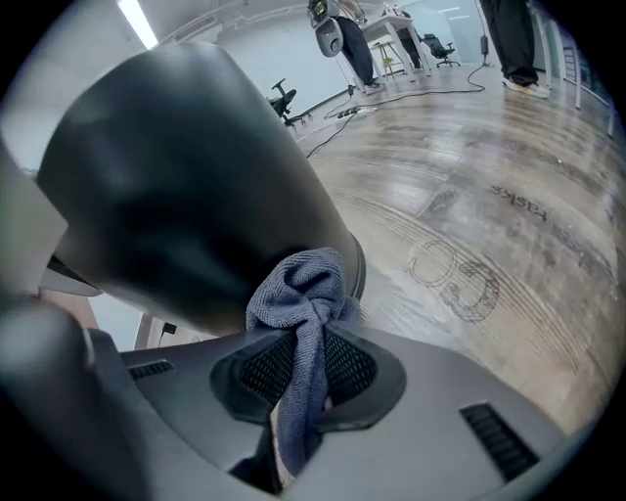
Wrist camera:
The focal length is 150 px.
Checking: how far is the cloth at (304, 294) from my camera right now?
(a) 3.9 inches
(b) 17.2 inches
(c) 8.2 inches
(a)

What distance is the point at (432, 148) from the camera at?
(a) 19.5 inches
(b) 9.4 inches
(b)

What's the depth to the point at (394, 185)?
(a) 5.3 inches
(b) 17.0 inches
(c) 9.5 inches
(c)

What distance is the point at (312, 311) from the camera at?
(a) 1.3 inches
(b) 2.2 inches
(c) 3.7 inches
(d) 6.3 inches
(c)

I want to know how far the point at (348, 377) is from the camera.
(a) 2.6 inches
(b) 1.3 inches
(a)

